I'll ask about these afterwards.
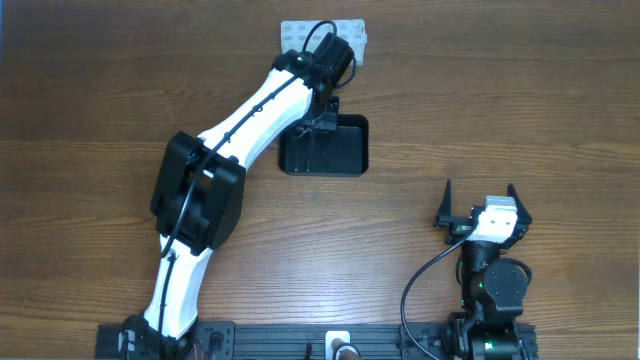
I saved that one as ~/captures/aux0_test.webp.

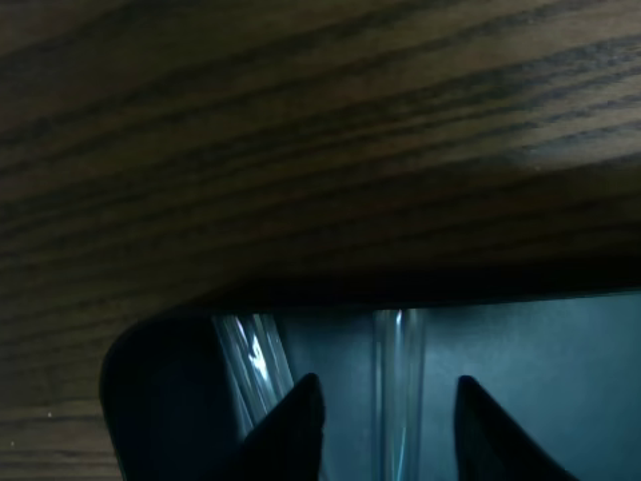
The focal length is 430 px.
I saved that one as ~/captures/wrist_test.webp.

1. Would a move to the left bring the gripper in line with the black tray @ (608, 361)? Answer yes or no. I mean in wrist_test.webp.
no
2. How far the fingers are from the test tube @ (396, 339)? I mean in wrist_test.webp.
Approximately 4 cm.
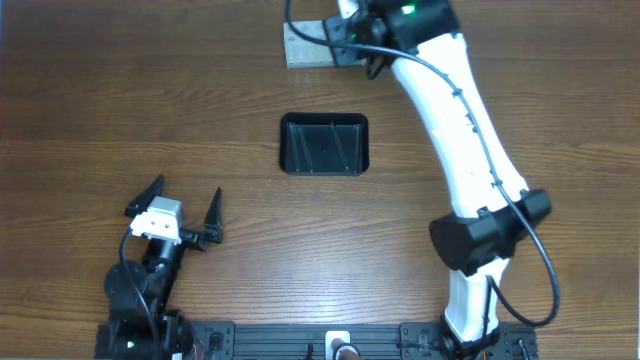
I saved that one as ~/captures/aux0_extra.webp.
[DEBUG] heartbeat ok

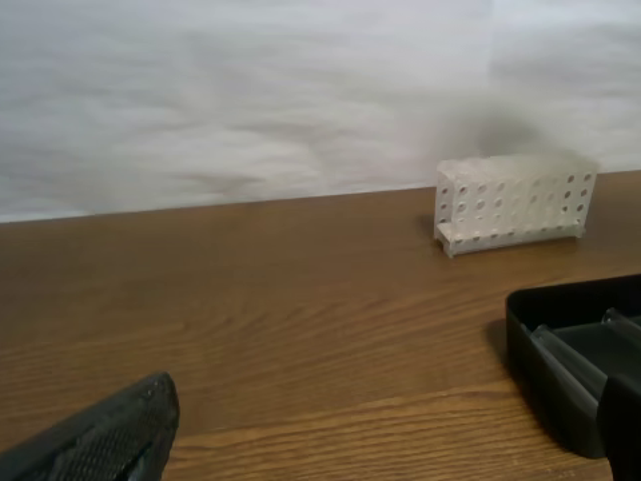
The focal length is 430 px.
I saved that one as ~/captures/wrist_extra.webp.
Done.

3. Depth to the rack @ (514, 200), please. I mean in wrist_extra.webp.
That's 48 cm.
